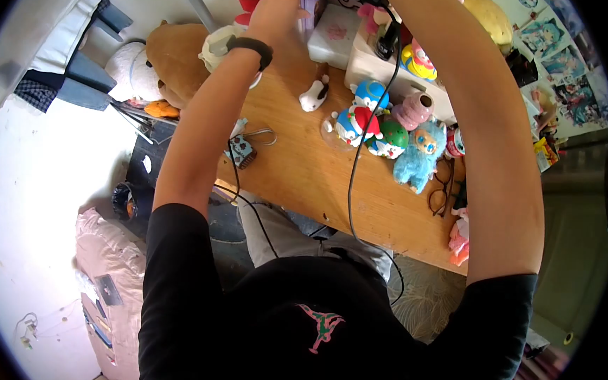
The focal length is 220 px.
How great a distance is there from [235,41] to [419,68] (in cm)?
27.8

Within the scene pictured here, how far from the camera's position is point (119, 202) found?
0.96 meters

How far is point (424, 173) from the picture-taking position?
0.40 metres

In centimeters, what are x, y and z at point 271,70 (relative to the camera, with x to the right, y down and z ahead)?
(-7.3, -27.8, 44.6)

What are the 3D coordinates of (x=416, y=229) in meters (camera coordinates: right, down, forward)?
(0.252, 0.090, 0.435)

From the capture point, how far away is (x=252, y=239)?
0.64 metres

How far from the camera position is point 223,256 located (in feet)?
3.94

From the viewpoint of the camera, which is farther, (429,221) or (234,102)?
(429,221)

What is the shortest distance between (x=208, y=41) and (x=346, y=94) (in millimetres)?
313

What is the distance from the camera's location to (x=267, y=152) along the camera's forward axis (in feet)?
1.48

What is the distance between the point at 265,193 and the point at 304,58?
12.60 inches

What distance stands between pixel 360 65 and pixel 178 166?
33.0 centimetres

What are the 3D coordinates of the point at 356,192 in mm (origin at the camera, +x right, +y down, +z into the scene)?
(109, 5, 445)

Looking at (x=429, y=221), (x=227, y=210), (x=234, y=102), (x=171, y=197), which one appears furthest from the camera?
(x=227, y=210)

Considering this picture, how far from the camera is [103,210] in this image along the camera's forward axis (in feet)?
2.94

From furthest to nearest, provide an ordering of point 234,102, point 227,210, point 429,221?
point 227,210 > point 429,221 > point 234,102

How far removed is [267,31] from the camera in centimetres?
27.6

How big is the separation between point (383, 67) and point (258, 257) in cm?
58.9

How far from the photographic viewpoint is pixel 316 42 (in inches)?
14.90

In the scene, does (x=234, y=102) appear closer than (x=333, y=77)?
Yes

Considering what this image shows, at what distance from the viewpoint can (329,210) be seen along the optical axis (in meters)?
0.45

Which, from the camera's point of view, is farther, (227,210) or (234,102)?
(227,210)

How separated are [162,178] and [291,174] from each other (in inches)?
10.77
